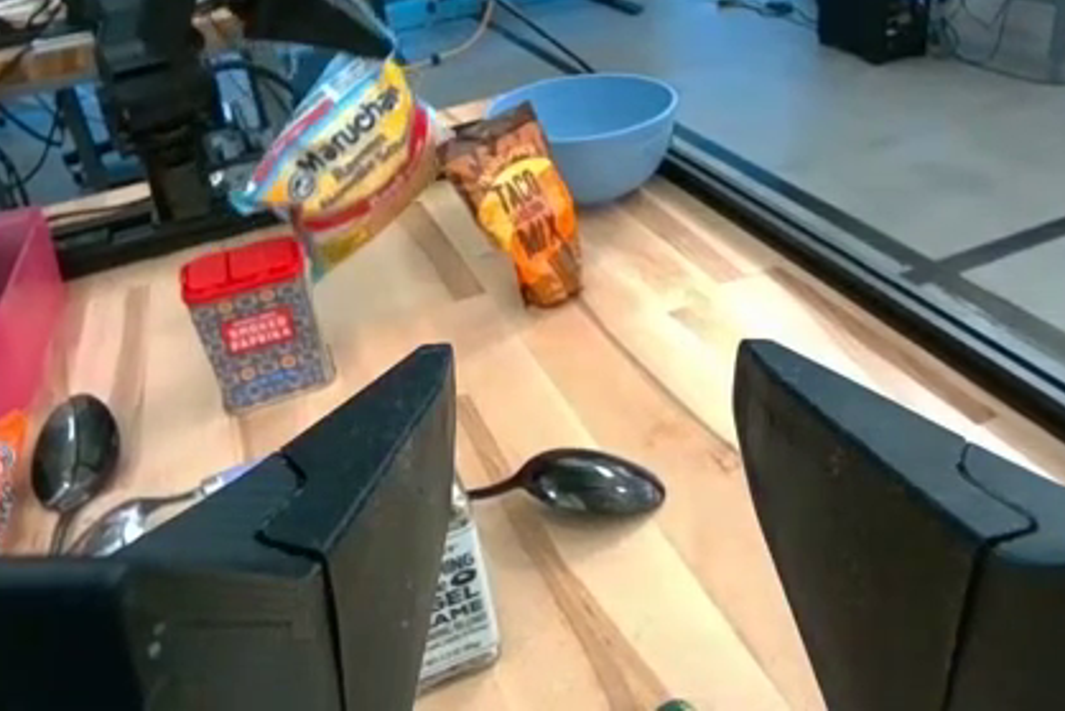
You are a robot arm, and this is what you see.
Query: Toward the orange snack packet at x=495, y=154: must the small red spice tin at x=245, y=286 shift left or right in the frame?
Result: right
Query: Is the small red spice tin at x=245, y=286 too broad to fit between fingers with a 7.9 centimeters opening? (yes/no)
Result: no
Query: In the camera's frame, what displacement brings the black spoon at x=75, y=452 to where the orange snack packet at x=495, y=154 is? Give left/right, up/down and forward/back.
Result: right by 21.3 centimeters / up by 16.3 centimeters / forward by 8.7 centimeters
Query: In the frame, which way do you look from the small red spice tin at x=245, y=286 to find the orange snack packet: down or up?
Result: up
